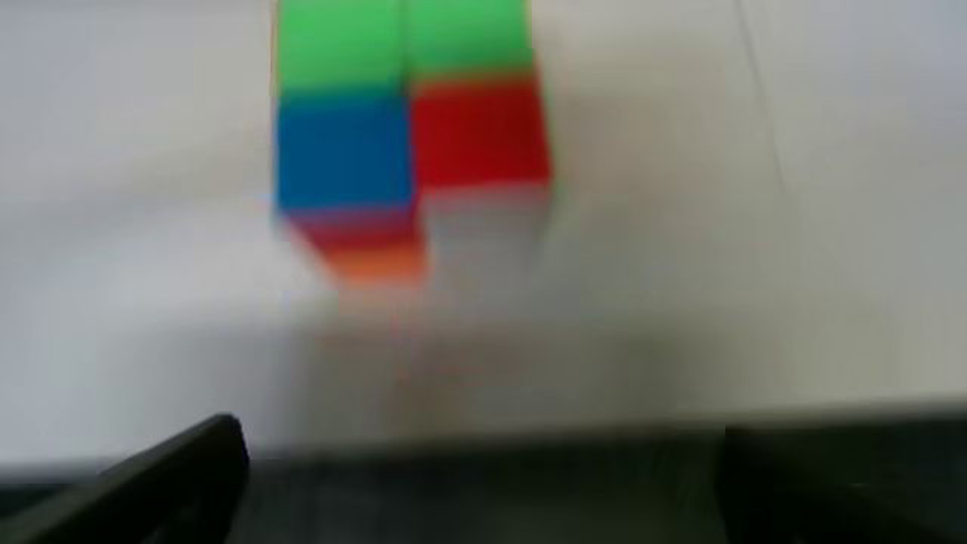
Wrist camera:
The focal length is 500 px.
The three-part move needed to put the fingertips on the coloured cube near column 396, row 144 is 1.7 centimeters to the left, 5.1 centimeters up and 2.3 centimeters forward.
